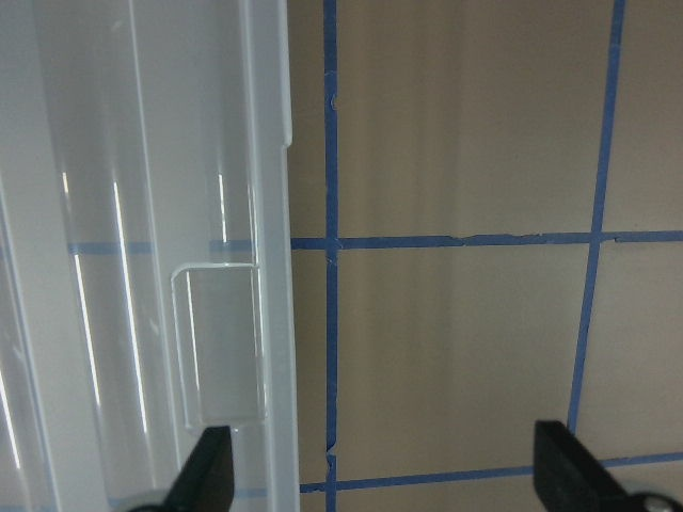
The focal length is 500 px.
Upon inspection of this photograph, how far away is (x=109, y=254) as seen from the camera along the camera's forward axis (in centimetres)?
40.2

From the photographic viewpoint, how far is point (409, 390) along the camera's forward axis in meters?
0.464

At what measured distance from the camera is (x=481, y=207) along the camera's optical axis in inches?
16.89

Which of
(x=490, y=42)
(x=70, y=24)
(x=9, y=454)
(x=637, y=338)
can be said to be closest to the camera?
(x=70, y=24)

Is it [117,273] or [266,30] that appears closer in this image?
[266,30]

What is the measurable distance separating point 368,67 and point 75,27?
0.715 ft

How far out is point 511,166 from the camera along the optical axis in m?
0.423

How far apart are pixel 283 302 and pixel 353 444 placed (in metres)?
0.157

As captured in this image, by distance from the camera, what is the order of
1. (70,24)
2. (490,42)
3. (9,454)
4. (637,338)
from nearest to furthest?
(70,24)
(490,42)
(9,454)
(637,338)

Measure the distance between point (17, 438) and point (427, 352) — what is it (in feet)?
1.211

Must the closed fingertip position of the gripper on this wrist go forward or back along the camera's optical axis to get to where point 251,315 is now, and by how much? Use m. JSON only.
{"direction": "forward", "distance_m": 0.268}

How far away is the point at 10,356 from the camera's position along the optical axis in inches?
16.22

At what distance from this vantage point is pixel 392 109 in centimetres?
40.0

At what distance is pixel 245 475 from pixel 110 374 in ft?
0.510

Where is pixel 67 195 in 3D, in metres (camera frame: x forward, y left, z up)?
(0.387, 0.215, 0.047)

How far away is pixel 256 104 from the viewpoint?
0.387 meters

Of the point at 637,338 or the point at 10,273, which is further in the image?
the point at 637,338

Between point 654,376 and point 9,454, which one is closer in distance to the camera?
point 9,454

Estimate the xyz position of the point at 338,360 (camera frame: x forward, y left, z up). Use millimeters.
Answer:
(448, 4, -94)

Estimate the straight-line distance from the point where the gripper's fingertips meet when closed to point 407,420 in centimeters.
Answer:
33.0

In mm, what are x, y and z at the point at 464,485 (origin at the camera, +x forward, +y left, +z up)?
(497, -121, -231)

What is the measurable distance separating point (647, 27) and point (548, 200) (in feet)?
0.526

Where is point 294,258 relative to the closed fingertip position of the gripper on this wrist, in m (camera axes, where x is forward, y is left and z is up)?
(0.261, 0.054, 0.055)

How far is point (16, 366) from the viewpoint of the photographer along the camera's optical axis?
1.361ft

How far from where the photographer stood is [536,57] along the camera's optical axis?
1.323 ft

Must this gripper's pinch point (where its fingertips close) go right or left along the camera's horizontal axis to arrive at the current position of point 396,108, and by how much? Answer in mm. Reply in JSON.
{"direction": "right", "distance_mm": 31}

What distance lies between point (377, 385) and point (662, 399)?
296mm
